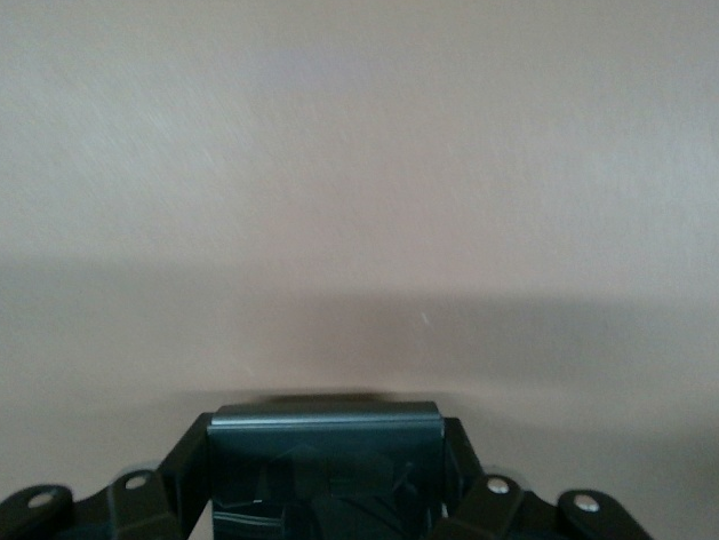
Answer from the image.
Length of the straight line joining the black phone seen at x=325, y=477 and the point at x=544, y=402? Measure in inches. Just the number.
Answer:
3.5
So is the black phone seen at x=325, y=477 further from the camera than 7 inches, would you say?
Answer:
No
Give me the range from the camera to the point at x=109, y=71. Measure in inches. Just the number.
Answer:
6.0
